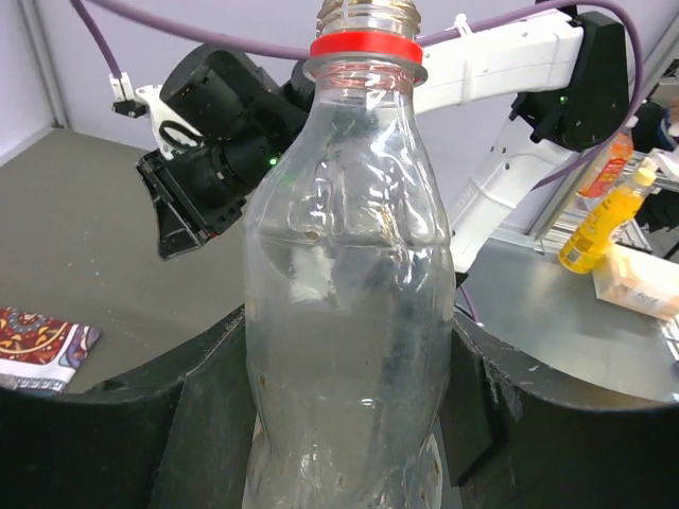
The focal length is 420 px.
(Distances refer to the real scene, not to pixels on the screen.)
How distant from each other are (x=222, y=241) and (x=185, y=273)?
3.54 inches

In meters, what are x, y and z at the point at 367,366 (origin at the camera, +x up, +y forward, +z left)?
(-0.025, 0.092, -0.005)

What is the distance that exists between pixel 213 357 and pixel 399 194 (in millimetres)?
55

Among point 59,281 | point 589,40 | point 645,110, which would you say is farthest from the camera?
point 645,110

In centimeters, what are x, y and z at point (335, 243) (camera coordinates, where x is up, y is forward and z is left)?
(0.3, 8.8, 0.2)

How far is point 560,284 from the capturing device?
79.3cm

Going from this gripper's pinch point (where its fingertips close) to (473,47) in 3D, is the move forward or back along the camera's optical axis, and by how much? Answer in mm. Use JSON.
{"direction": "forward", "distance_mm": 190}

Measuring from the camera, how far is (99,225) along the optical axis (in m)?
0.664

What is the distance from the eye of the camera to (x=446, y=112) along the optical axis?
74.8 centimetres

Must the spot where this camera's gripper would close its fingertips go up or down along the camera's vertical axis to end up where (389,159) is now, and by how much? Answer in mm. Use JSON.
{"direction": "up", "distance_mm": 41}

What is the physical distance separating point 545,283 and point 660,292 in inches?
7.39

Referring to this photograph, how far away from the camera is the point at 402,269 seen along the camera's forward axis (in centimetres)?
9.1

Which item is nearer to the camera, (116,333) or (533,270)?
(116,333)

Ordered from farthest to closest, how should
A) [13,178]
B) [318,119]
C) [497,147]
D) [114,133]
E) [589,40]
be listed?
[114,133] > [13,178] > [497,147] > [589,40] > [318,119]

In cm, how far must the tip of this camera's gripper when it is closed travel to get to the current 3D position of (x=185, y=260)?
56.0

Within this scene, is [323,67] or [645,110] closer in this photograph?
[323,67]

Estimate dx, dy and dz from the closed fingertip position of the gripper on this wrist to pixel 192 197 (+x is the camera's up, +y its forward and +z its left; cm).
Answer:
(7.4, 24.4, 14.6)

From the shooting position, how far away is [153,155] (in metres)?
0.386

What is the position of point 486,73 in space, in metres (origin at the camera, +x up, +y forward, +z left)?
(0.156, 0.353, -0.121)

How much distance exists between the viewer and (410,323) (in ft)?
0.305

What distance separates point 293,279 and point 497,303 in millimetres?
692

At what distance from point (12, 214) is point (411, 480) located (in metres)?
0.771

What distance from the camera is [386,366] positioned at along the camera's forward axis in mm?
92

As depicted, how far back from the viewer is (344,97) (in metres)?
0.099

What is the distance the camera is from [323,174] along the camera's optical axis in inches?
3.66

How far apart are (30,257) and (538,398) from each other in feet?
2.361

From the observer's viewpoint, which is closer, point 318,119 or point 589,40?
point 318,119
